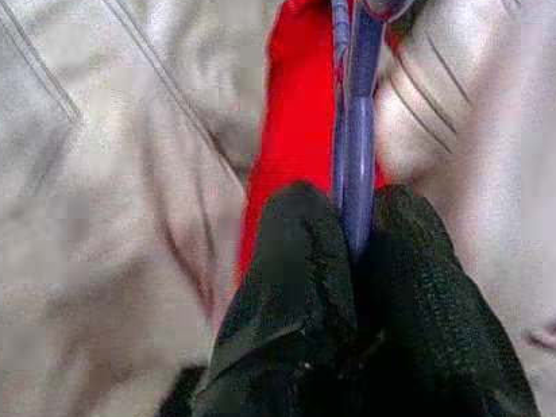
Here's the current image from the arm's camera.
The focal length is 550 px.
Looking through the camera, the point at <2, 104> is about 34.7 cm away.
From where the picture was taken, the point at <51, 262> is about 37.1 cm away.
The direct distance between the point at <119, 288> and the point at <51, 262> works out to 5.1 cm.
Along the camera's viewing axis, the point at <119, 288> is 40.0 cm out.
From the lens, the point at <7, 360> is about 40.1 cm away.
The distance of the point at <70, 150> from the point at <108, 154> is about 2.5 cm.
